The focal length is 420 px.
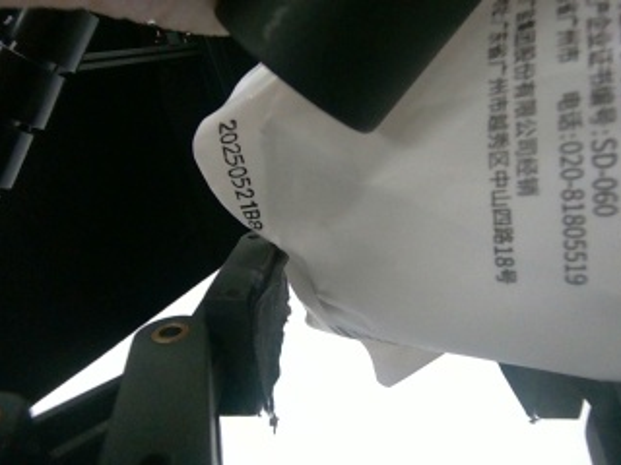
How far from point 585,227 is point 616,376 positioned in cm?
2.5

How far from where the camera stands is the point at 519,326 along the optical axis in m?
0.062

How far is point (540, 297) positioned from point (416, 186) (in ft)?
0.079

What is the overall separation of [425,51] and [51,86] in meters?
0.089

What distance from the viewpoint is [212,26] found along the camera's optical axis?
68 mm

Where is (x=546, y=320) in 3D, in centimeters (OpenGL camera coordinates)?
(3.5, -1.3, -5.9)

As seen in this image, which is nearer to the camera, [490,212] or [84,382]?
[490,212]

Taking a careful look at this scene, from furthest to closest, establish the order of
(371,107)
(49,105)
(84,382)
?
1. (84,382)
2. (49,105)
3. (371,107)

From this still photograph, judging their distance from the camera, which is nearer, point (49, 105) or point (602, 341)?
point (602, 341)

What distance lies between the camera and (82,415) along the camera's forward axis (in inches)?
2.78

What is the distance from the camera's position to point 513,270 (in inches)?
2.31

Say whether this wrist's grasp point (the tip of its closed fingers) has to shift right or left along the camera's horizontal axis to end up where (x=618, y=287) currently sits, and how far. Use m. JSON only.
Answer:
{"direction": "right", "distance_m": 0.022}

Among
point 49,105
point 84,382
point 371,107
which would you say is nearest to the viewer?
point 371,107

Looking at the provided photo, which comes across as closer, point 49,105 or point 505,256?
point 505,256

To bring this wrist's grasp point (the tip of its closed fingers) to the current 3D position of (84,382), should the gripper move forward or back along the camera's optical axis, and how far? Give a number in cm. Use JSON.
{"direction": "forward", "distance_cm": 26.0}

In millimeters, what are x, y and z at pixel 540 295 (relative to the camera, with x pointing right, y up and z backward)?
(33, -9, -58)

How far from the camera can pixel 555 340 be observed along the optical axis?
2.36 inches

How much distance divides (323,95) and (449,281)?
1.37 inches

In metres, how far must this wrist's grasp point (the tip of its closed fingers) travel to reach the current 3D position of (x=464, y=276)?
0.049

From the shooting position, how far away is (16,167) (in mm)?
100

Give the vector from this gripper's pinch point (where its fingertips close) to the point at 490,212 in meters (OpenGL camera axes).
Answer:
(0.007, 0.009, 0.053)

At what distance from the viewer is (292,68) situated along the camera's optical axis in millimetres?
52

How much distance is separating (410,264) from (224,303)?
34mm

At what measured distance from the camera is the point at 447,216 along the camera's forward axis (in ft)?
0.202

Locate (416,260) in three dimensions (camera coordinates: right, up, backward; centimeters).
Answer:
(1.7, -0.5, -6.7)

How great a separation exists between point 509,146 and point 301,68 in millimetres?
29

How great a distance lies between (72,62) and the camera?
104mm
